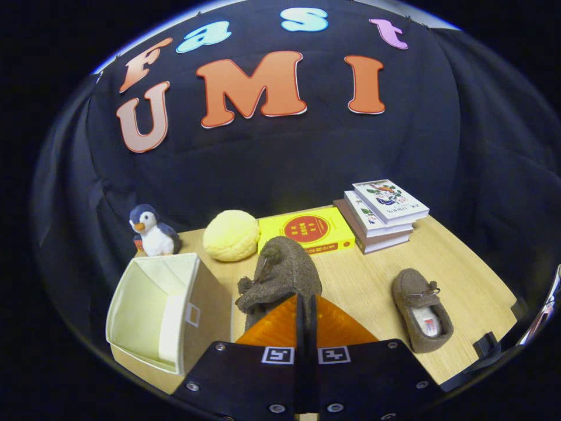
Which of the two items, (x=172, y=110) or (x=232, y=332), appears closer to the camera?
(x=232, y=332)

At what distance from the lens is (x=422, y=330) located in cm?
18.0

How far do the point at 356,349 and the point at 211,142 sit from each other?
27.63 inches

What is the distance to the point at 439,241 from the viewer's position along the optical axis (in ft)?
1.38

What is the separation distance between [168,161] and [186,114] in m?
0.22

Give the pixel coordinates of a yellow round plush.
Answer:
(231, 235)

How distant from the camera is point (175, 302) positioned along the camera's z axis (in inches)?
14.75

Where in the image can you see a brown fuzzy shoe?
[281,275]

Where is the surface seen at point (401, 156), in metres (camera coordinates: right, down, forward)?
(0.498, -0.268, 0.659)

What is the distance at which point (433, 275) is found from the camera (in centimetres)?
32.9

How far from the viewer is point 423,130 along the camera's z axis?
584 millimetres

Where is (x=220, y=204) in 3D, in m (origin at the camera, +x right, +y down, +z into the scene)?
(-0.243, -0.027, 0.742)

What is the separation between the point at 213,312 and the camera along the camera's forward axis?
28.1cm

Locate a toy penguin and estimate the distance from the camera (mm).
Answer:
(153, 231), 495 mm

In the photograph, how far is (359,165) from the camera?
0.68 metres

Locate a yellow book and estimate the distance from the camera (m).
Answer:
[308, 231], 0.520 m

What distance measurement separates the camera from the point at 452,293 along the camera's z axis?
0.26 m

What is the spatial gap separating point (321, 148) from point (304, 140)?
70mm

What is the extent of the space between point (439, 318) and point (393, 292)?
0.14 m

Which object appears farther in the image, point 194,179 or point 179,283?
point 194,179

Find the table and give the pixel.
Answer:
[471, 275]

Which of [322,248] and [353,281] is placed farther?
[322,248]

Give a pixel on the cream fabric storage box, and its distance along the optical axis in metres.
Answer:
(162, 310), 0.344 metres
